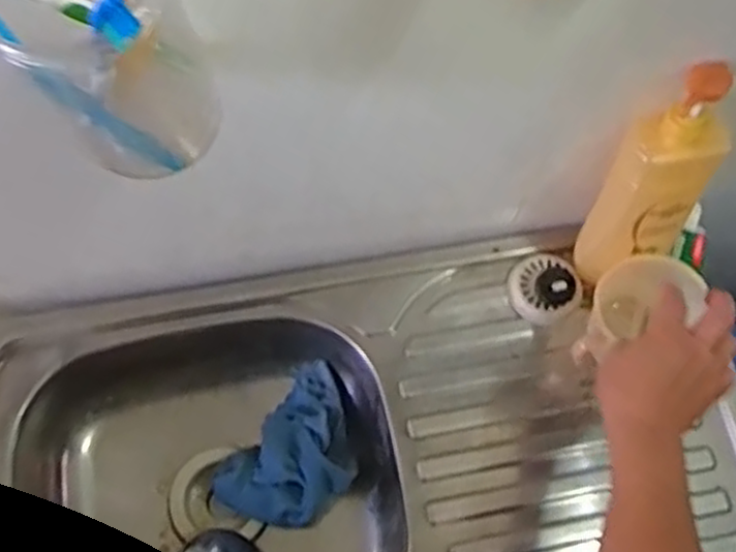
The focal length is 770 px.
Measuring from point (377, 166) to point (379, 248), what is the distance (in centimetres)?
14.5

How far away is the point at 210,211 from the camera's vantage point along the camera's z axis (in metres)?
0.660

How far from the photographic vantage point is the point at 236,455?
0.796 meters

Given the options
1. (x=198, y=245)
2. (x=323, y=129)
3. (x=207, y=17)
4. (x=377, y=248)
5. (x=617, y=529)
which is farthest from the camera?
(x=377, y=248)

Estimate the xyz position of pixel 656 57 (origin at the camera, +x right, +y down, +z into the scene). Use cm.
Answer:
(21.1, -15.9, 56.3)

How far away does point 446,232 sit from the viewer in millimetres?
783

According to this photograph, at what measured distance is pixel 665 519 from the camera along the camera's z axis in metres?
0.507

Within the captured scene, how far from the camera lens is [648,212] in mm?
656

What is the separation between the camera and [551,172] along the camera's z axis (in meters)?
0.703

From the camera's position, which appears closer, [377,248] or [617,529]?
[617,529]

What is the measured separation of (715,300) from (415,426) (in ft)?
0.940

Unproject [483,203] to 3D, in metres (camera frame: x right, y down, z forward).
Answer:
(0.111, -0.070, 0.747)

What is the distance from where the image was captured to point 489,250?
0.792 metres

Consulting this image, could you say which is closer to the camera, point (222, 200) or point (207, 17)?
point (207, 17)

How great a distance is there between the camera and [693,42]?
1.782 ft

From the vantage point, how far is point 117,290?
29.85 inches

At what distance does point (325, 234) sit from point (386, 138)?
154 mm

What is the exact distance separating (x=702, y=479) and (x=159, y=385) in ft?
1.788

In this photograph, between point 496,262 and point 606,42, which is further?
point 496,262

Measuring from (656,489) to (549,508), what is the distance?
0.646 ft

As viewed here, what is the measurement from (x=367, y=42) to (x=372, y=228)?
0.279 meters

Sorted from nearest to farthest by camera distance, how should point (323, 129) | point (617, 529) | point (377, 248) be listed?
1. point (617, 529)
2. point (323, 129)
3. point (377, 248)

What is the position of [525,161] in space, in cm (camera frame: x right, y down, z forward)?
(13.9, -10.1, 68.1)
